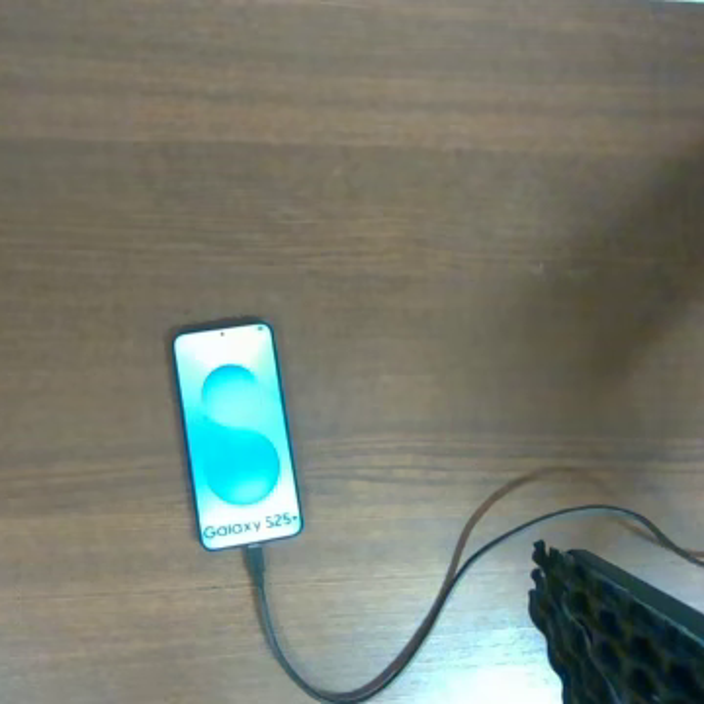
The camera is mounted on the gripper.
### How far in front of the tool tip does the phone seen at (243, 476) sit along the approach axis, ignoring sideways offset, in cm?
30.4 cm

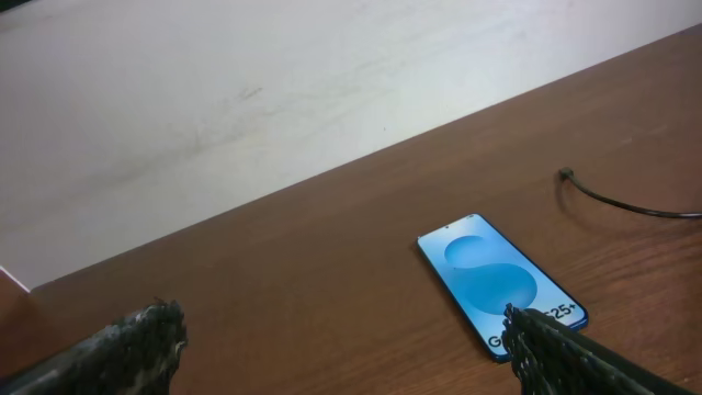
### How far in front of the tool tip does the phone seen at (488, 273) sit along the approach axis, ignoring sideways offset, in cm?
17.8 cm

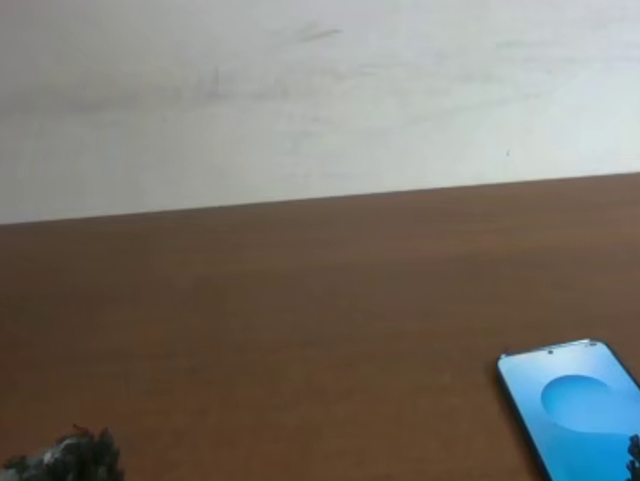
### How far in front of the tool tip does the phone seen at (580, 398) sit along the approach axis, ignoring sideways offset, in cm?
18.8 cm

